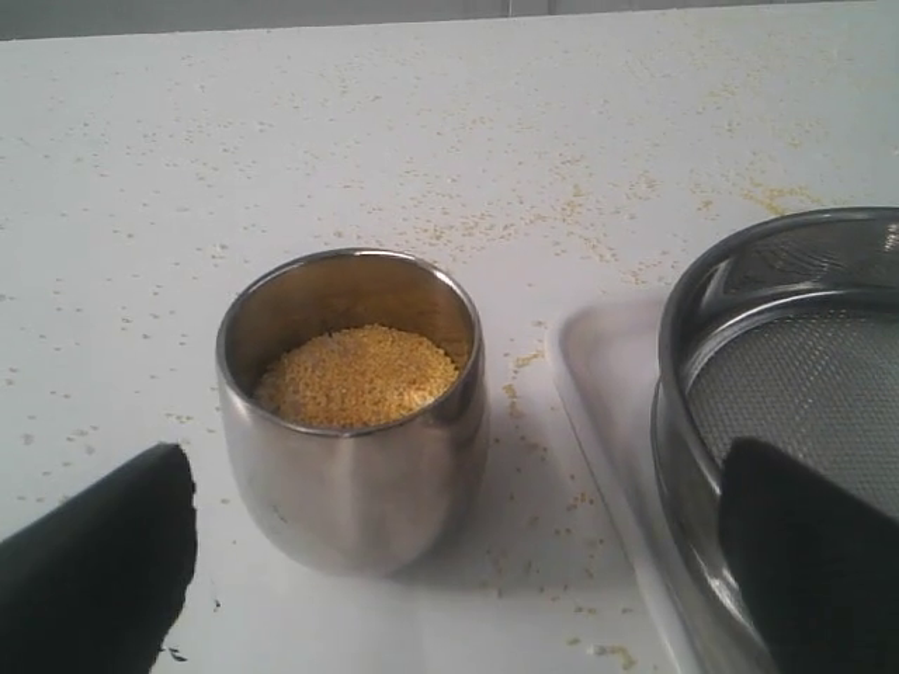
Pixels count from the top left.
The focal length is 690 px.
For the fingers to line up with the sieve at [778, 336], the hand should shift thirteen centimetres right.
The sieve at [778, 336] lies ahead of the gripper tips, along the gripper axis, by fifteen centimetres.
